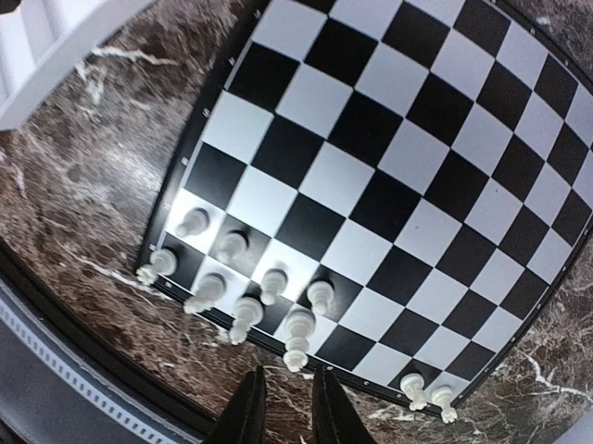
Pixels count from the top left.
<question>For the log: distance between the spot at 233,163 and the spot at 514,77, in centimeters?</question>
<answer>17.6 centimeters.</answer>
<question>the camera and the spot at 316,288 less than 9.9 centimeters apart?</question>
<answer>No.</answer>
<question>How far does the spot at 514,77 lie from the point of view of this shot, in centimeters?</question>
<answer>14.1 centimeters.</answer>
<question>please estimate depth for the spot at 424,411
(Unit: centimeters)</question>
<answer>21.2 centimeters.</answer>
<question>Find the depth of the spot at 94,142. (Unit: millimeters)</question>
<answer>201 millimeters.</answer>
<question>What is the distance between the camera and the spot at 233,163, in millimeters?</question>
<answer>177 millimeters.</answer>
